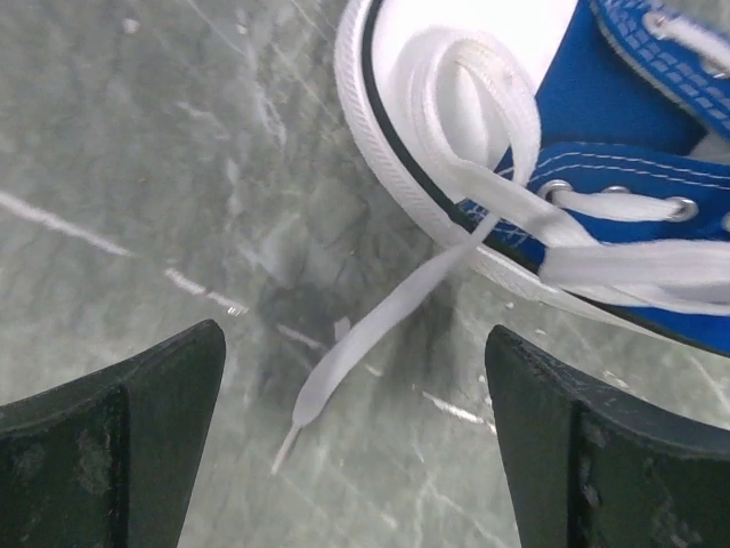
the sneaker at (675, 246) side relative to gripper (left/right) ... Right
